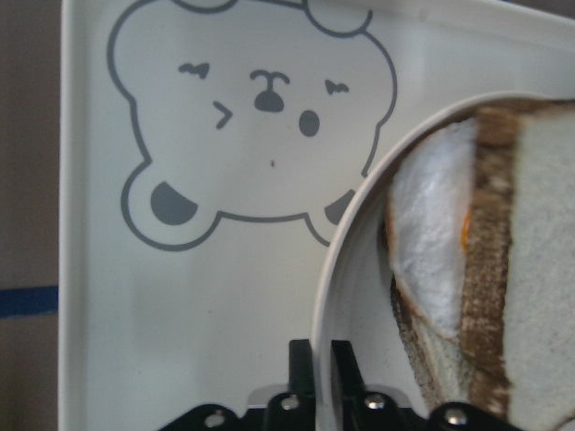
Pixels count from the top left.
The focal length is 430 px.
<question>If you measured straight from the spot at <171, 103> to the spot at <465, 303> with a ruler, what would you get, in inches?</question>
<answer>~5.4in</answer>
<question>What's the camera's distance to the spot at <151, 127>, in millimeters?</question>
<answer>~166mm</answer>
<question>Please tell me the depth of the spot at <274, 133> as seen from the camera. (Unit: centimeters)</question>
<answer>~18.1cm</answer>
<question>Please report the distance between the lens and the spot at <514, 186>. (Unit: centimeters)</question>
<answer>~15.9cm</answer>
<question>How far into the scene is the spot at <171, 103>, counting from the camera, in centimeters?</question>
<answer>~16.7cm</answer>
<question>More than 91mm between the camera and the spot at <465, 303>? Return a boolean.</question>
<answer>true</answer>
